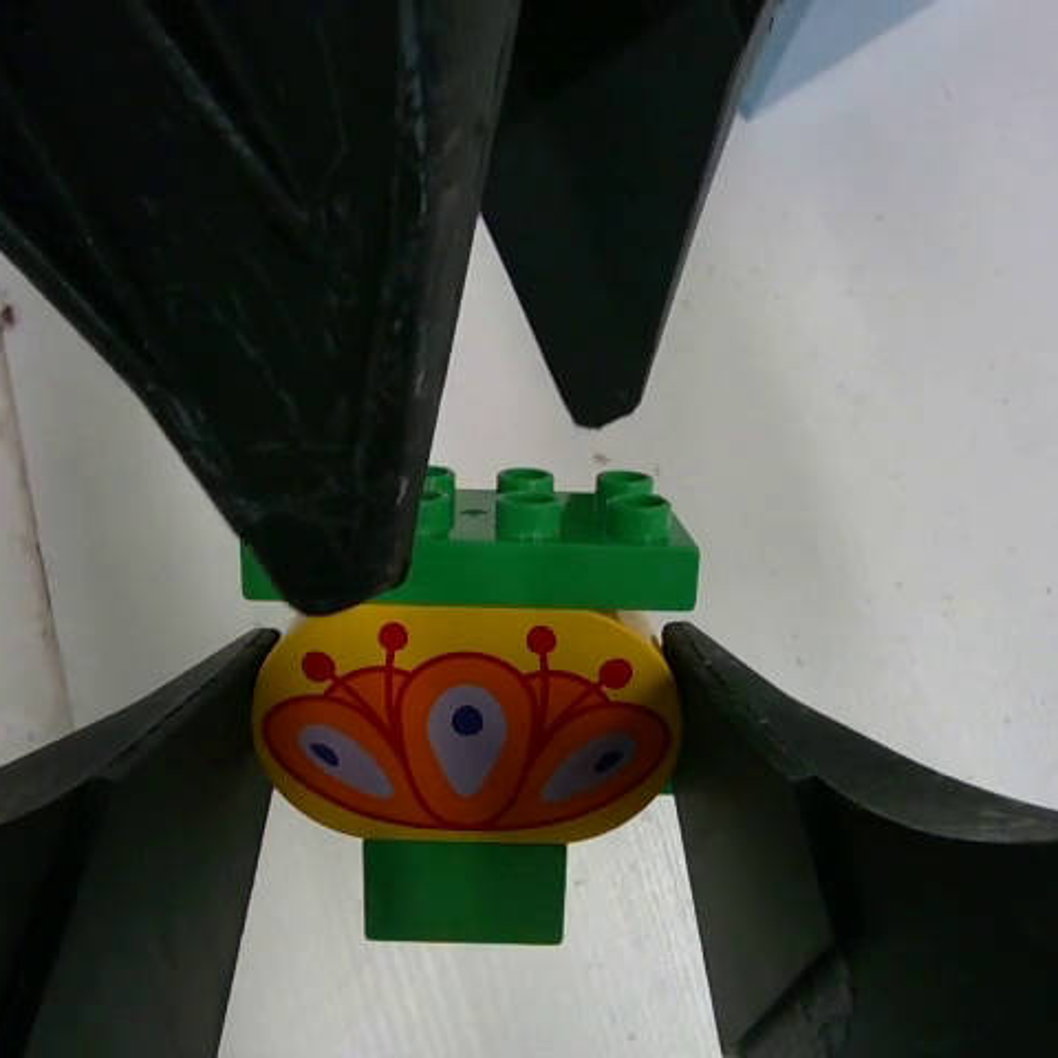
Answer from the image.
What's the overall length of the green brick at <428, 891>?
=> Approx. 3.1 cm
